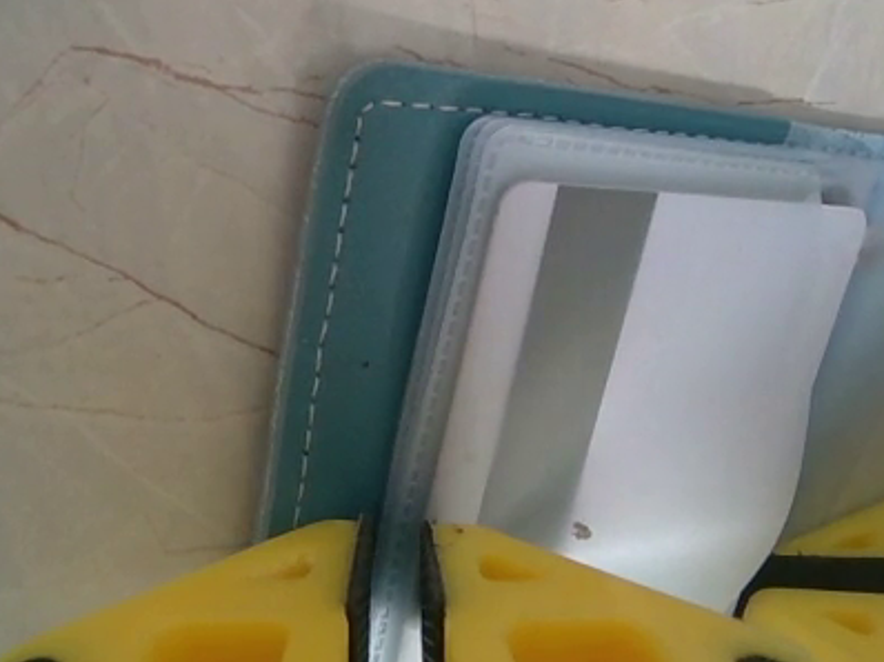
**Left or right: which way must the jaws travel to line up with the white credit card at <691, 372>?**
Right.

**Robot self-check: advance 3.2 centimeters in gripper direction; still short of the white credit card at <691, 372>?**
No.

